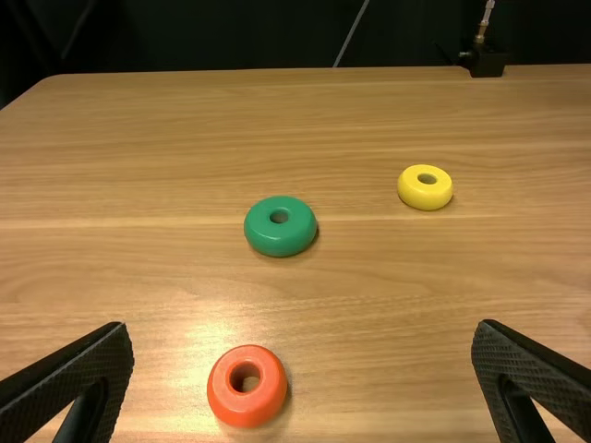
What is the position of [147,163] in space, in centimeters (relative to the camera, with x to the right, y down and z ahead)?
(-16.0, -5.9, 38.2)

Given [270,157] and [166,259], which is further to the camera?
[270,157]

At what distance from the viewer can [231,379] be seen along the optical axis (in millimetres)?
194

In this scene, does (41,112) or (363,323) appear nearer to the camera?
(363,323)

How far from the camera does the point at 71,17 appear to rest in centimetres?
56.8

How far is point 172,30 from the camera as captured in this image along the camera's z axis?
575 millimetres

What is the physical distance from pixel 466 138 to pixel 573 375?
0.39 metres

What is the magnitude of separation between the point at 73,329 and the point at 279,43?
0.51m

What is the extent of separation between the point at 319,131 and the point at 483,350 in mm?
370

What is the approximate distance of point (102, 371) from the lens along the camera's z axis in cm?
7.0

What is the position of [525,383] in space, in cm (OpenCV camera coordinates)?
(4.0, 2.9, 6.3)

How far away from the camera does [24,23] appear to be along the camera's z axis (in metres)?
0.57

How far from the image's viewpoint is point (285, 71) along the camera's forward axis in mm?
565

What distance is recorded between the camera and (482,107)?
0.46 metres

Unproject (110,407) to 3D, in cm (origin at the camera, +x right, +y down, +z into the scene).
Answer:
(-3.8, 3.8, 7.2)

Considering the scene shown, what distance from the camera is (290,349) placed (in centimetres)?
22.5

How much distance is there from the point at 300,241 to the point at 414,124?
248 mm

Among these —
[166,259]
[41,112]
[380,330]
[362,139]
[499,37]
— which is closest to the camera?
[380,330]

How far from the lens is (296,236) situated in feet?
0.90

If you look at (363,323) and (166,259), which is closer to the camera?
(363,323)

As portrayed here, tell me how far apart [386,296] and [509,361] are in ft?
0.61

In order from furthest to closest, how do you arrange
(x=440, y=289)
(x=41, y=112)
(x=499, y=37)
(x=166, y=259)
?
(x=499, y=37)
(x=41, y=112)
(x=166, y=259)
(x=440, y=289)

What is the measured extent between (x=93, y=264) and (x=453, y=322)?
26.7cm
